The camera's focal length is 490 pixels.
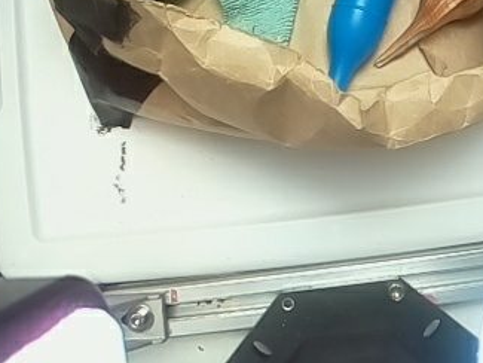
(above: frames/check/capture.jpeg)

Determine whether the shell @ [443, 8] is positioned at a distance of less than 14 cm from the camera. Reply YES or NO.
NO
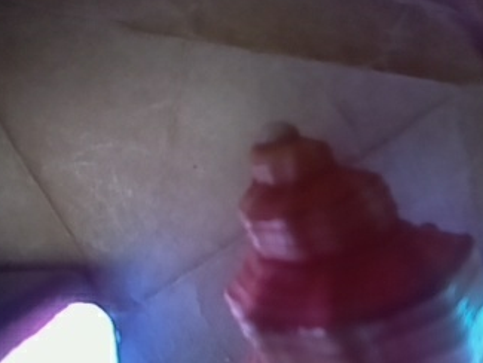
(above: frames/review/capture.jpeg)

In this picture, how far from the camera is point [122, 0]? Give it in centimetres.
7.5 cm
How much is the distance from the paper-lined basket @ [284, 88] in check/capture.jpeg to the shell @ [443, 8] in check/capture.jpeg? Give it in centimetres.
13.9 cm
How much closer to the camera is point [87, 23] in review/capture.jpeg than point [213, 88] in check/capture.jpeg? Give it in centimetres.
10.4 cm
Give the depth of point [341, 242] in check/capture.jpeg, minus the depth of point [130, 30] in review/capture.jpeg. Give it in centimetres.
19.7 cm
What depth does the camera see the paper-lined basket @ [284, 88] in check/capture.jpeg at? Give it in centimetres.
17.1 cm
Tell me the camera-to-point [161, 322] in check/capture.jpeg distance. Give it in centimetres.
29.0 cm
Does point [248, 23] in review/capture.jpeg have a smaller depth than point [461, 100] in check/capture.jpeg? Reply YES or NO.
YES
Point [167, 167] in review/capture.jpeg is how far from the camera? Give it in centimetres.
7.9 cm
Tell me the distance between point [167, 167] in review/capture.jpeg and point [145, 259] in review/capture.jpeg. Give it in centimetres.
1.6 cm
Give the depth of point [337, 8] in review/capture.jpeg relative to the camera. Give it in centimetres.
7.1 cm
